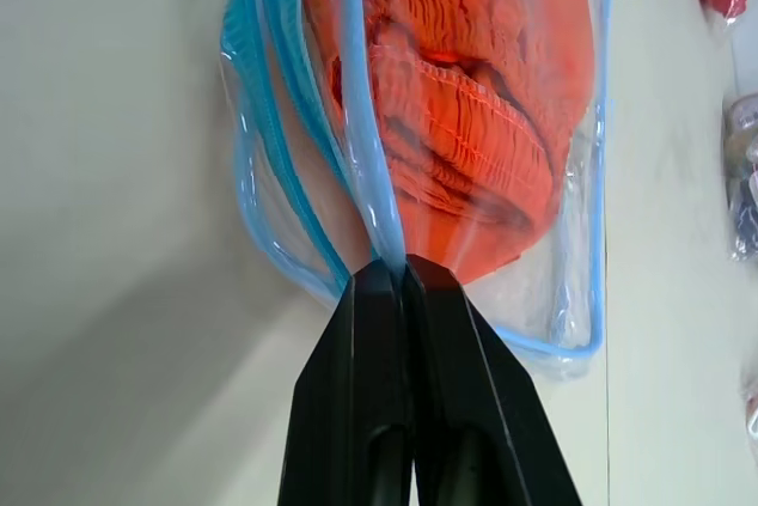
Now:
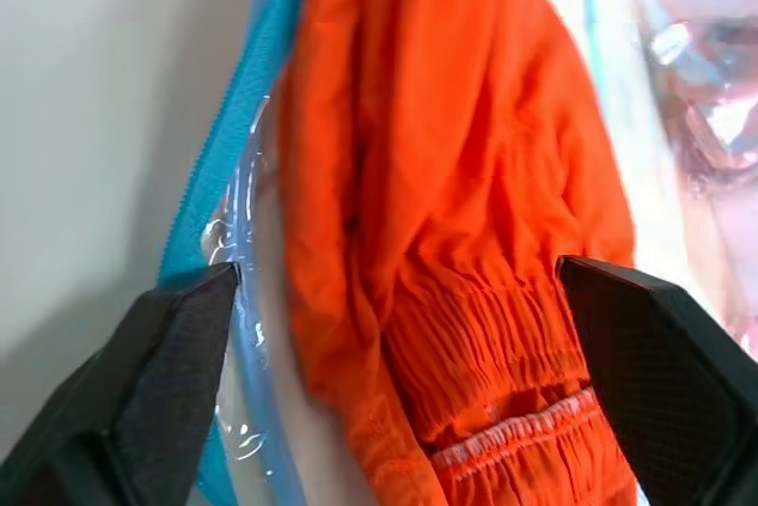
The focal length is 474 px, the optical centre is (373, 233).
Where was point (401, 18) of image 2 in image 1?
out of view
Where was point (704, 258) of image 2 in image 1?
[741, 317]
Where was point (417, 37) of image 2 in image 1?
out of view
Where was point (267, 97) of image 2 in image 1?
out of view
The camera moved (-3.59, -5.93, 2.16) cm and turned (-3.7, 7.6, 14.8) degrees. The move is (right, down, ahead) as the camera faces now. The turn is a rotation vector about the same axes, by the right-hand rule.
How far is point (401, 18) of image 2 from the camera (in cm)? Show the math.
Match in image 1: out of view, so can't triangulate
Depth by eye ≈ 10.6 cm
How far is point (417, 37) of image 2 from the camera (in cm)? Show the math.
Match in image 1: out of view, so can't triangulate
Depth by eye ≈ 10.6 cm
